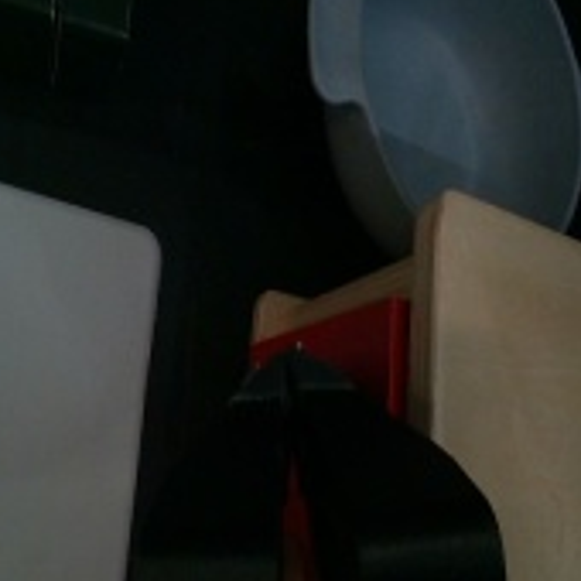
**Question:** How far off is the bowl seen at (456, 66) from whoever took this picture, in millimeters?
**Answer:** It's 279 mm away.

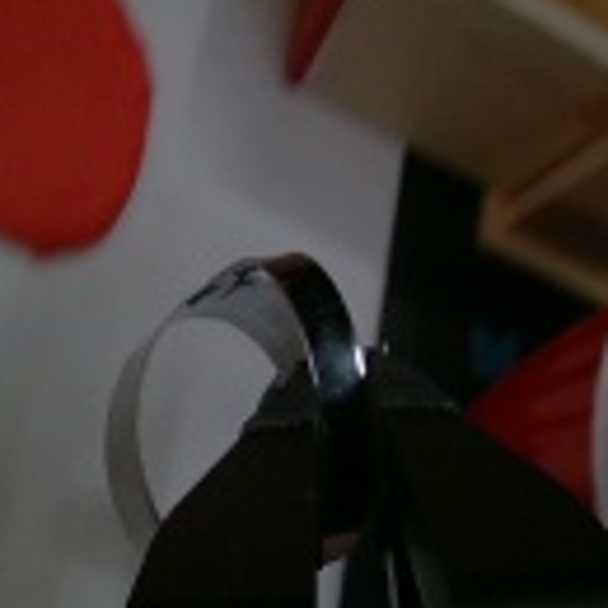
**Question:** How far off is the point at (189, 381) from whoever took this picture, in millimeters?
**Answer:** It's 270 mm away.

